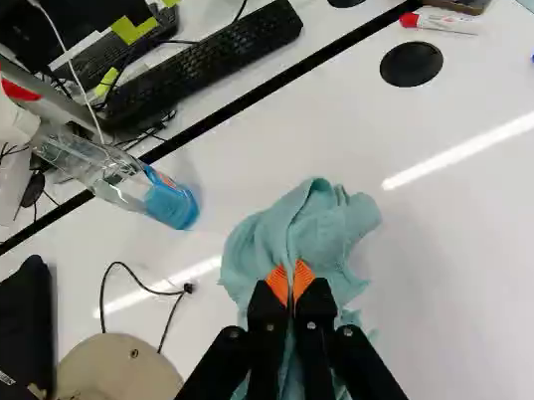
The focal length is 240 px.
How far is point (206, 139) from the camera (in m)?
0.446
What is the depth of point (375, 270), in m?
0.299
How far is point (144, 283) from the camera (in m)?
0.394
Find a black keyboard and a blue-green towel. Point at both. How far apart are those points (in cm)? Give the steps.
Black keyboard: pixel (271, 27), depth ≈ 43.3 cm
Blue-green towel: pixel (286, 237), depth ≈ 15.2 cm
Difference in the image plane ≈ 37.9 cm
Depth difference = 43.3 − 15.2 = 28.1 cm
Distance = √(difference in the image plane² + depth difference²) = √(37.9² + 28.1²) = 47.2 cm
